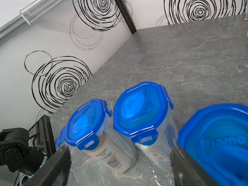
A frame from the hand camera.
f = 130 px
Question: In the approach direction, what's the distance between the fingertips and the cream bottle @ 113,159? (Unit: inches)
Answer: 3.9in

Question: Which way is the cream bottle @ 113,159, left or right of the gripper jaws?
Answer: Left

